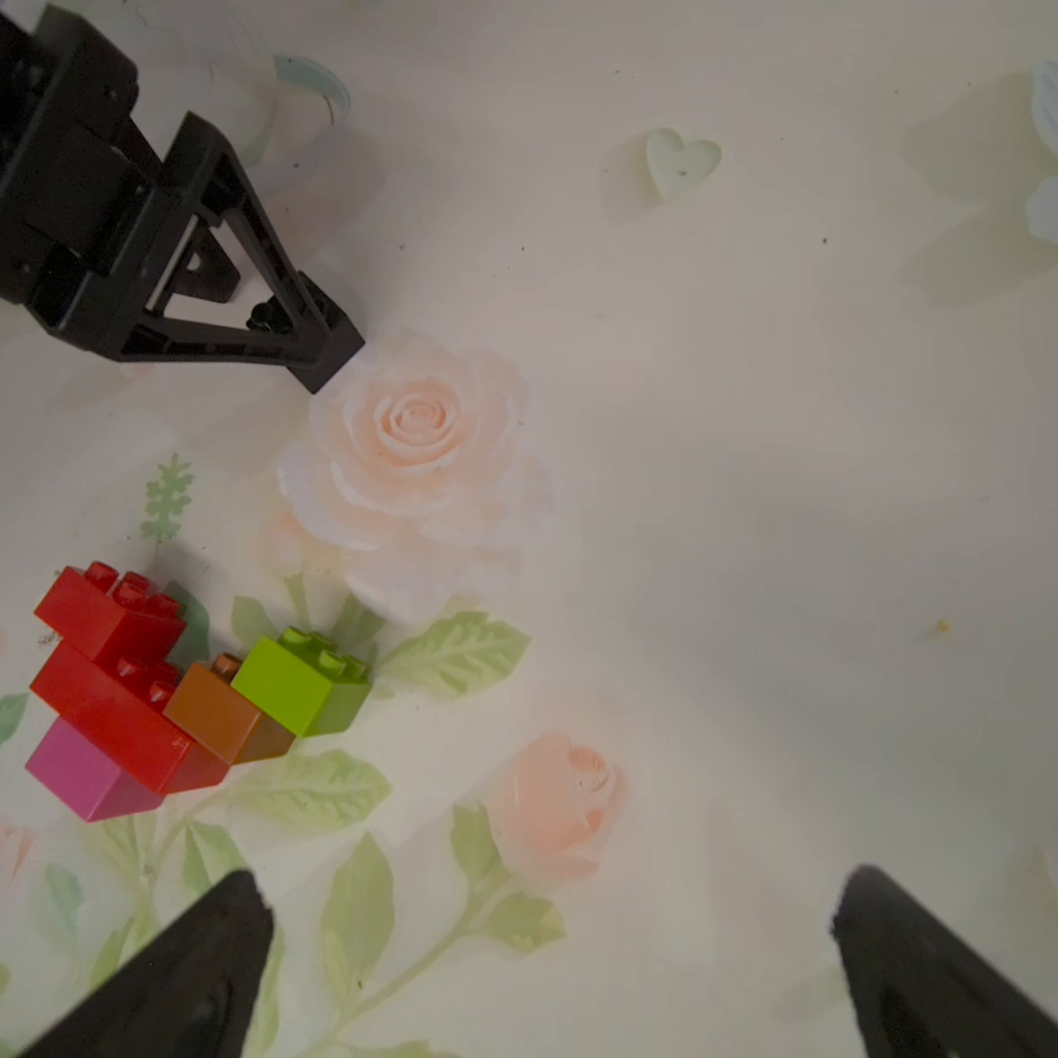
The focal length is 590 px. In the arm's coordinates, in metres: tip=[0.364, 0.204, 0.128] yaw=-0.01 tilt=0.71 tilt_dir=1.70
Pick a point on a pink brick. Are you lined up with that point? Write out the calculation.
Pink brick: pixel (69, 765)
Going straight down, the gripper lands at: (593, 790)
Gap right in the image ≈ -0.178 m
Gap up in the image ≈ 0.006 m
Image right, in the arm's axes = (cos(yaw), sin(yaw)) = (cos(-0.01), sin(-0.01)) = (1.000, -0.010)
Image up, in the arm's axes = (-sin(yaw), cos(yaw)) = (0.010, 1.000)
Move = gap right * image right + gap up * image up = -0.178 * (1.000, -0.010) + 0.006 * (0.010, 1.000) = (-0.178, 0.008) m
New position = tip + move = (0.364, 0.204) + (-0.178, 0.008) = (0.186, 0.212) m
Distance to move = sqrt((-0.178)^2 + 0.008^2) = 0.178 m
Lined up (within 0.02 m)? 0.178 >= 0.02, so no
